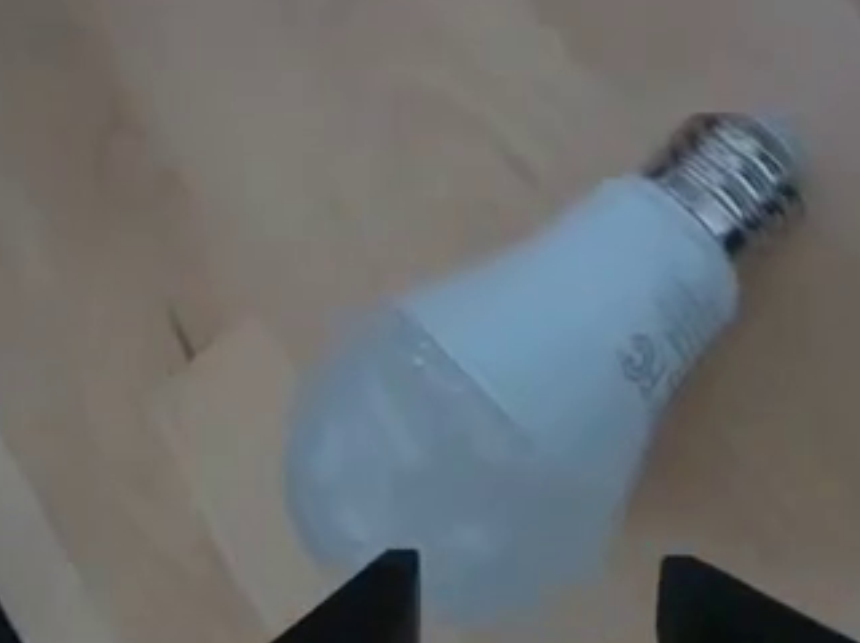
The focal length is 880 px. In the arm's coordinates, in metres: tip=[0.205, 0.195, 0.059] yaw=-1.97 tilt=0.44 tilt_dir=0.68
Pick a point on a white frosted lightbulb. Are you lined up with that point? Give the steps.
White frosted lightbulb: pixel (494, 424)
Going straight down, the gripper lands at: (590, 533)
Gap right in the picture ≈ -0.012 m
Gap up in the picture ≈ 0.016 m
Picture right, in the arm's axes = (cos(yaw), sin(yaw)) = (cos(-1.97), sin(-1.97)) = (-0.389, -0.921)
Picture up, in the arm's axes = (-sin(yaw), cos(yaw)) = (0.921, -0.389)
Move = gap right × picture right + gap up × picture up = -0.012 × (-0.389, -0.921) + 0.016 × (0.921, -0.389) = (0.019, 0.005) m
Target = tip + move = (0.205, 0.195) + (0.019, 0.005) = (0.224, 0.200) m
Distance to move = √(0.019² + 0.005²) = 0.01965 m
Lined up (within 0.02 m)? 0.01965 < 0.02, so yes
